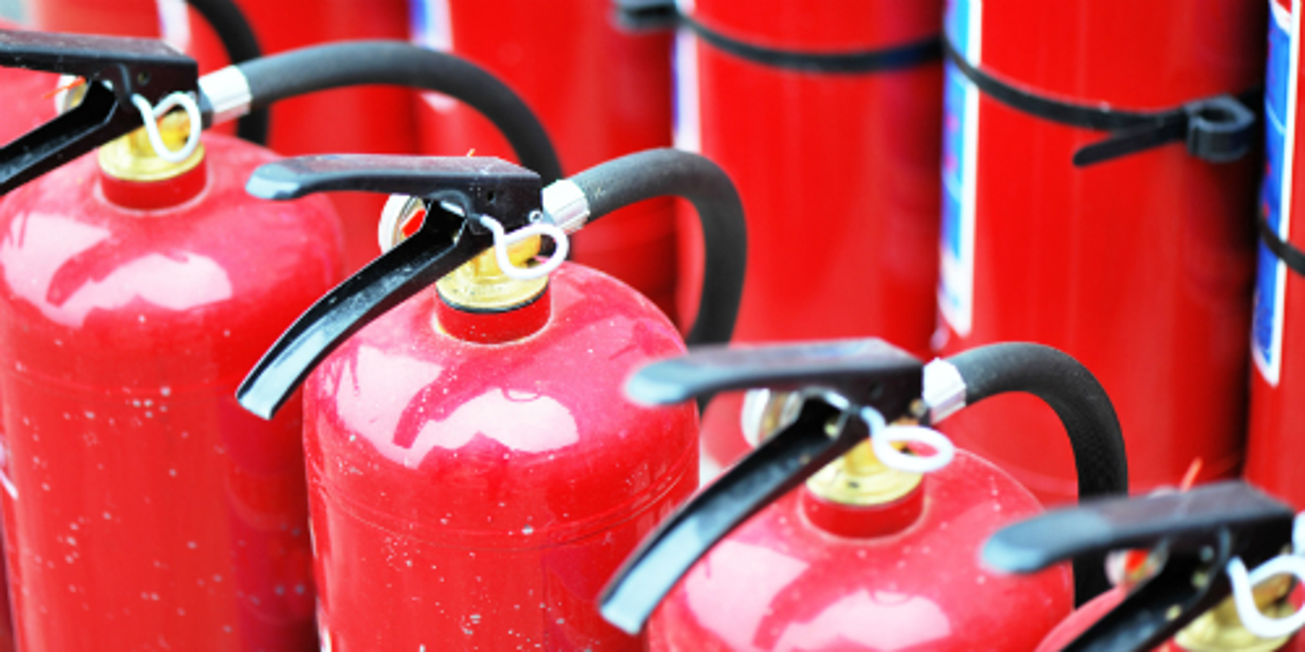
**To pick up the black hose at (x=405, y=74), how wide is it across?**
1.7 cm.

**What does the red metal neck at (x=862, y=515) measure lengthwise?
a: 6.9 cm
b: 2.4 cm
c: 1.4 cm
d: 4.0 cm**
d

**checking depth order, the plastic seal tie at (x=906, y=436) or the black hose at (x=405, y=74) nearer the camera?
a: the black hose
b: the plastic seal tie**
b

